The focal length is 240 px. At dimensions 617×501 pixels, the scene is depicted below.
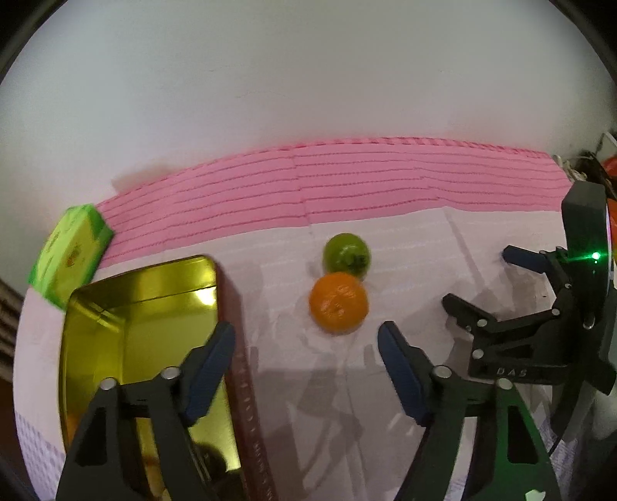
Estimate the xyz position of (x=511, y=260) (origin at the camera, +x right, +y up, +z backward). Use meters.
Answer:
(0.217, 0.002, -0.183)

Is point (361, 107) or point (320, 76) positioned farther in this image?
point (361, 107)

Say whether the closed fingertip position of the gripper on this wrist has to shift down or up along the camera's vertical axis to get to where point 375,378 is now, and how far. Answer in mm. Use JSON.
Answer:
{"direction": "down", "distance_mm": 47}

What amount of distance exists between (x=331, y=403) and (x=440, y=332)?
0.327ft

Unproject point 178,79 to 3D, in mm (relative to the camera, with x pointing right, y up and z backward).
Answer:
(-151, 214, -186)

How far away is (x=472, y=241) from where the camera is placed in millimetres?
204

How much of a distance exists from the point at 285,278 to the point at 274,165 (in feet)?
0.522

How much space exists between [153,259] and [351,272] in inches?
7.86

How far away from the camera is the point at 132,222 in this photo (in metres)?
0.249

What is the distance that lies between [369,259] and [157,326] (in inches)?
7.18

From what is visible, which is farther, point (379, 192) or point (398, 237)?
point (379, 192)

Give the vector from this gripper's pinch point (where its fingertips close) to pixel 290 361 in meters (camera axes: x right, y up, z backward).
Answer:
(-0.011, -0.035, -0.028)

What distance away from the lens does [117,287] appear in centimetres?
15.3

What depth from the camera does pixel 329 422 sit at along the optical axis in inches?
5.24

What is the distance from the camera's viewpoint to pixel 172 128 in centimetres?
23.7

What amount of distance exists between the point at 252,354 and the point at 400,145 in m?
0.324

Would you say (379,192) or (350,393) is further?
(379,192)

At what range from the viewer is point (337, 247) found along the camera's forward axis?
0.561 feet

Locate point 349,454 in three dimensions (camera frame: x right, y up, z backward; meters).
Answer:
(0.029, -0.129, -0.119)

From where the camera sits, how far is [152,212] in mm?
255

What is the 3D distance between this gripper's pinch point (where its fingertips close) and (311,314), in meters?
0.031

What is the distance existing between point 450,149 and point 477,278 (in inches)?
9.25

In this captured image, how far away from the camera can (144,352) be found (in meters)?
0.157

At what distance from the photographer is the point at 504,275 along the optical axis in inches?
7.12

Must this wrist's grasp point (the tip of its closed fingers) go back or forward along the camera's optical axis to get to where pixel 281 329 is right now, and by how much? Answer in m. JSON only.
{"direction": "forward", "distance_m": 0.041}

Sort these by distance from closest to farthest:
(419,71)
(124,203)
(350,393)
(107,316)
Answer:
(350,393)
(107,316)
(419,71)
(124,203)

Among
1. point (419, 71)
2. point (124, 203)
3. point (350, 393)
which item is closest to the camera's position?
point (350, 393)
